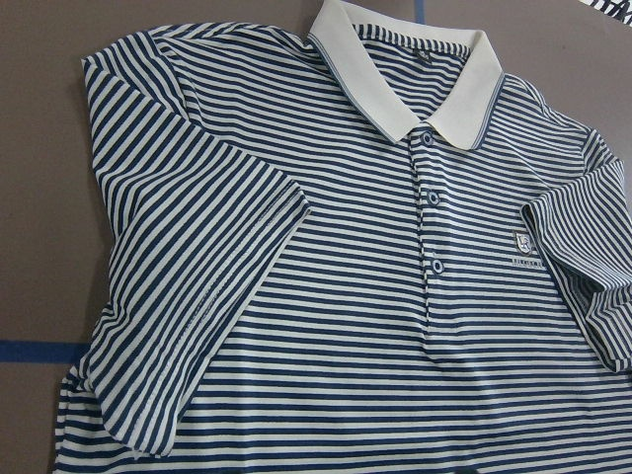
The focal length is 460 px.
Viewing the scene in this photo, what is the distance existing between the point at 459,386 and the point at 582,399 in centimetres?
11.7

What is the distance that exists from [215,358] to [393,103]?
8.88 inches

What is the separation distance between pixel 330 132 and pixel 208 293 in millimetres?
146

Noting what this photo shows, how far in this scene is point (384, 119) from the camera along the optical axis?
0.338m

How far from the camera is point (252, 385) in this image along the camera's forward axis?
0.250 meters

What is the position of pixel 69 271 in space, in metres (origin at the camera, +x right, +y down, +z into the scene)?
(-0.125, 0.016, 0.232)

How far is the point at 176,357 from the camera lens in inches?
8.87

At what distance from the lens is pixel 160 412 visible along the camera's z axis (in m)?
0.216

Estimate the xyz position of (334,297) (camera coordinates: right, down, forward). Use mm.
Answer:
(11, 36, 286)

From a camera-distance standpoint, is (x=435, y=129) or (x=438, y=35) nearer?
(x=435, y=129)

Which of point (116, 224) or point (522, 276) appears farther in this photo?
point (522, 276)

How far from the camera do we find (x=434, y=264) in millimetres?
323

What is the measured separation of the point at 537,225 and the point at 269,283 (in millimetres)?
238

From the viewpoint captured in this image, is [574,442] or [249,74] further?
[574,442]

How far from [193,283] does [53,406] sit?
84 mm

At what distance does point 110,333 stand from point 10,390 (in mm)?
49

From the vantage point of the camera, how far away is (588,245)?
15.69 inches

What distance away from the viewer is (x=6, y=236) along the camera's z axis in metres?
0.224

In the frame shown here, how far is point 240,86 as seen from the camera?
0.984 ft

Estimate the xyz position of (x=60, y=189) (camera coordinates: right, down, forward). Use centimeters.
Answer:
(-13.4, -2.7, 24.0)

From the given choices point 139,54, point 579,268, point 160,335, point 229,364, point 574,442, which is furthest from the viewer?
point 579,268

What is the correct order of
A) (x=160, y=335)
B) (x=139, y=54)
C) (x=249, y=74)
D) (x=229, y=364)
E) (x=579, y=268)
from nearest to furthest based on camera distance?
1. (x=160, y=335)
2. (x=229, y=364)
3. (x=139, y=54)
4. (x=249, y=74)
5. (x=579, y=268)

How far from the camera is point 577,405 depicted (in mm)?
343
